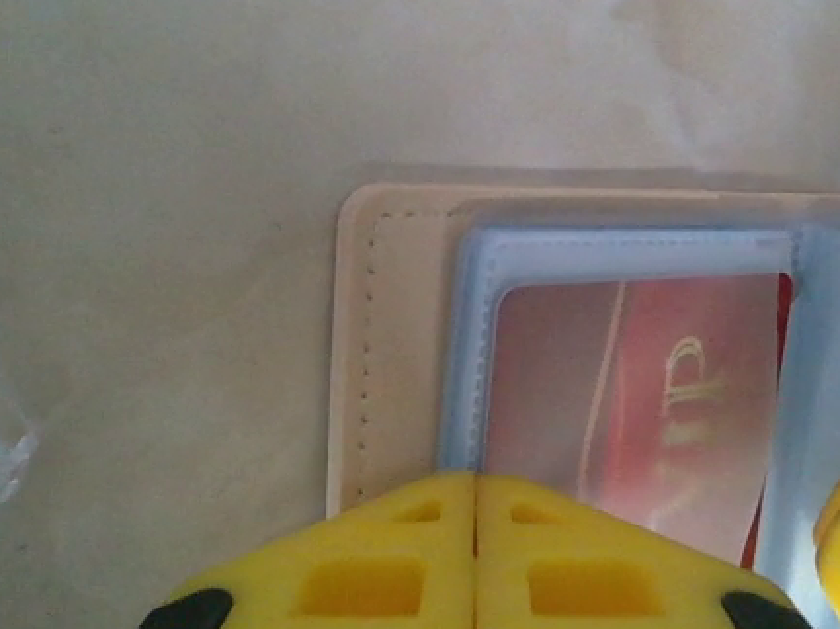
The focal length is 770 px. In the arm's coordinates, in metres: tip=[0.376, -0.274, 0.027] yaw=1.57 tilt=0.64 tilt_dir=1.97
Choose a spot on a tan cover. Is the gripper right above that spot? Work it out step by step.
Tan cover: pixel (401, 229)
Where the gripper would land: (433, 475)
Gap right in the picture ≈ -0.005 m
Gap up in the picture ≈ 0.034 m
Picture right, in the arm's axes = (cos(yaw), sin(yaw)) = (cos(1.57), sin(1.57)) = (0.001, 1.000)
Picture up, in the arm's axes = (-sin(yaw), cos(yaw)) = (-1.000, 0.001)
Move = gap right × picture right + gap up × picture up = -0.005 × (0.001, 1.000) + 0.034 × (-1.000, 0.001) = (-0.034, -0.005) m
Goal = tip + move = (0.376, -0.274) + (-0.034, -0.005) = (0.342, -0.279) m
Length of the move = √((-0.034)² + (-0.005)²) = 0.034 m
Lined up (within 0.02 m)? 0.034 ≥ 0.02, so no
